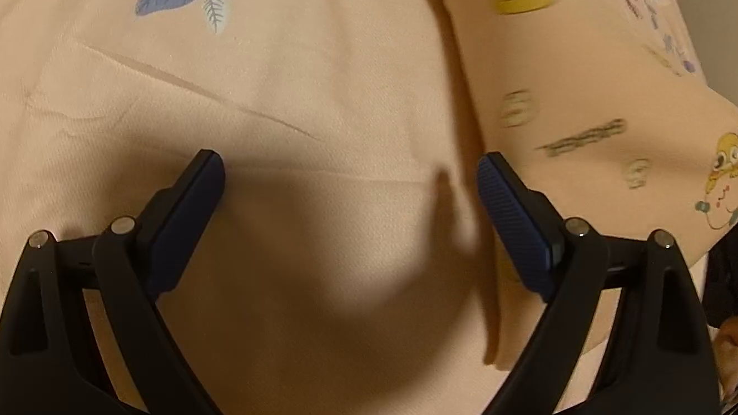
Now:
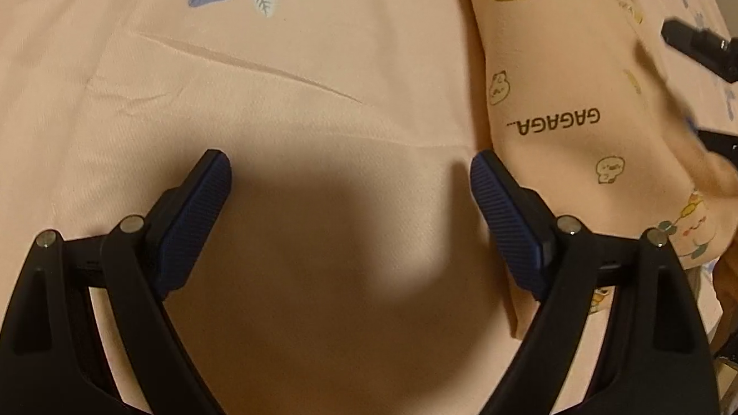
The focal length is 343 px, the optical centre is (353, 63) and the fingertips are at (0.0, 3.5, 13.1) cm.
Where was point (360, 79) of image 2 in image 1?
[311, 108]
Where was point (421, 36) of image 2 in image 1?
[384, 58]
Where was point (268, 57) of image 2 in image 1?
[216, 78]
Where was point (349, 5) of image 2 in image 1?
[306, 21]
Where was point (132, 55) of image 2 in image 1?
[74, 68]
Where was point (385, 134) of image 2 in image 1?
[335, 169]
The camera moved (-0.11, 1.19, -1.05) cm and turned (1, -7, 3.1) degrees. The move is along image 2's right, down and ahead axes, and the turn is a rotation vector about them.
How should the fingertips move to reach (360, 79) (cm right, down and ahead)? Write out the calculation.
Match in image 1: (311, 108)
Lens distortion: small
Without the rotation = (311, 108) rotated by (-1, 7, -3.1) degrees = (356, 115)
Shift in y = 115 − 79 = 36 px
Pixels from centre = 115 − 63 = 52 px
Depth = (focal length × move down − pixels from centre × move ahead) / shift = (343 × 1.19 − 52 × (-1.05)) / 36 = (408.17 − (-54.6)) / 36 = 462.77 / 36 = 12.9 cm
Right of the camera = (x − centre x) × depth / focal length = (360 − 353) × 12.9 / 343 = 0.3 cm
Down from the camera = (y − centre y) × depth / focal length = (79 − 63) × 12.9 / 343 = 0.6 cm
Offset = (right, down, depth) − fingertips = (0.3, 0.6, 12.9) − (0.0, 3.5, 13.1) = (0.3, -2.9, -0.2) cm
Is that point where the fingertips would close? no
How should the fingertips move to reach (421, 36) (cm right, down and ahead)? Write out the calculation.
Match in image 1: (384, 58)
Lens distortion: small
Without the rotation = (384, 58) rotated by (-1, 7, -3.1) degrees = (427, 61)
Shift in y = 61 − 36 = 25 px
Pixels from centre = 61 − 63 = -2 px
Depth = (focal length × move down − pixels from centre × move ahead) / shift = (343 × 1.19 − (-2) × (-1.05)) / 25 = (408.17 − 2.1) / 25 = 406.07 / 25 = 16.2 cm
Right of the camera = (x − centre x) × depth / focal length = (421 − 353) × 16.2 / 343 = 3.2 cm
Down from the camera = (y − centre y) × depth / focal length = (36 − 63) × 16.2 / 343 = -1.3 cm
Offset = (right, down, depth) − fingertips = (3.2, -1.3, 16.2) − (0.0, 3.5, 13.1) = (3.2, -4.8, 3.1) cm
Is that point where the fingertips would close? no
